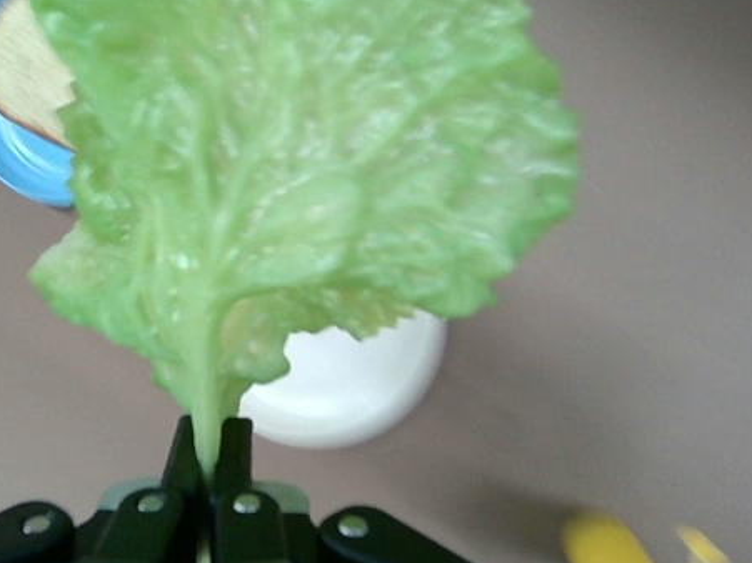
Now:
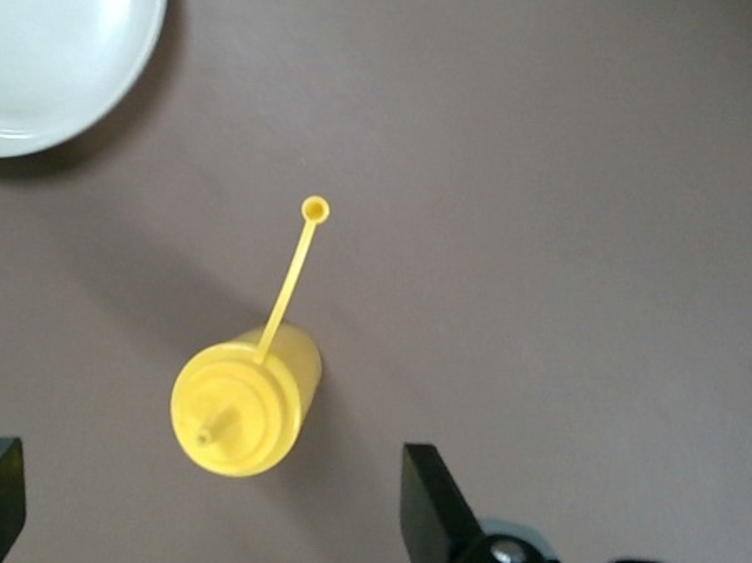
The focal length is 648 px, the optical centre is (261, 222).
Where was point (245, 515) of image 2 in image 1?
out of view
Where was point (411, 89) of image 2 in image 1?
[639, 288]
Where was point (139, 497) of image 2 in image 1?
out of view
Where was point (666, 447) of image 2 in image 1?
out of view
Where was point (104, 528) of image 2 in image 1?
out of view
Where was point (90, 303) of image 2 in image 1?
[413, 502]
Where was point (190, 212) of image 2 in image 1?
[475, 419]
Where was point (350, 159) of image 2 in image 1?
[601, 355]
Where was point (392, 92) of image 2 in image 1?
[623, 294]
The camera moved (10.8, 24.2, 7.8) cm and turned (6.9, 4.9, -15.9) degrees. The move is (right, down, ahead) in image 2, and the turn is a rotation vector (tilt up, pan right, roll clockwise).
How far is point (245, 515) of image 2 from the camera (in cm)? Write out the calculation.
Match in image 1: out of view, so can't triangulate
Estimated depth ≈ 36.1 cm
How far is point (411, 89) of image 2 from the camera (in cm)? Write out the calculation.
Match in image 1: (639, 288)
Lens distortion: small
With the camera's turn undone = (639, 288) rotated by (-6.9, -4.9, 15.9) degrees = (536, 456)
Disparity in y = 456 - 89 = 367 px
Pixels from centre = 456 - 222 = 234 px
Depth = (focal length * move down - pixels from centre * move ahead) / disparity = (648 * 24.2 - 234 * 7.8) / 367 = (15681.6 - 1825.2) / 367 = 13856.4 / 367 = 37.8 cm
